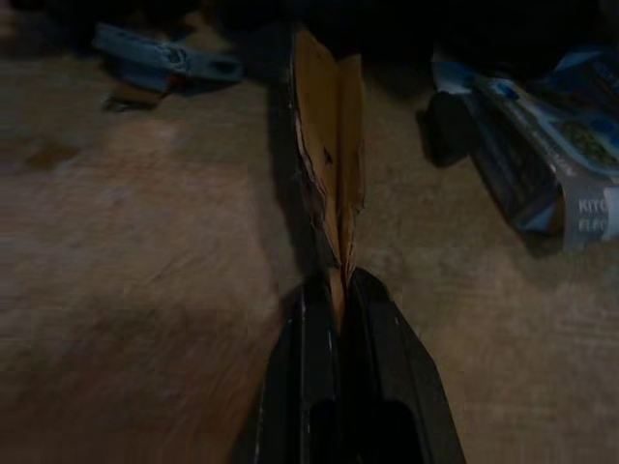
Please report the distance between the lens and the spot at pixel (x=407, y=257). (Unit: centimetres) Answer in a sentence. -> Seen from the camera, the spot at pixel (x=407, y=257) lies at a depth of 13.0 cm.
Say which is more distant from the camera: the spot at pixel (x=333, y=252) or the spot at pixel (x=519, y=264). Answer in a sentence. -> Of the pair the spot at pixel (x=333, y=252) and the spot at pixel (x=519, y=264), the one farther out is the spot at pixel (x=519, y=264).
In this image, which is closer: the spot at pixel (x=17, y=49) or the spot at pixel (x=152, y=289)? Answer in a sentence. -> Looking at the spot at pixel (x=17, y=49) and the spot at pixel (x=152, y=289), what sits nearer the lens is the spot at pixel (x=152, y=289).
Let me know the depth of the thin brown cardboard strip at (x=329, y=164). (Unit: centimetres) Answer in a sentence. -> The distance between the lens and the thin brown cardboard strip at (x=329, y=164) is 11.2 cm.
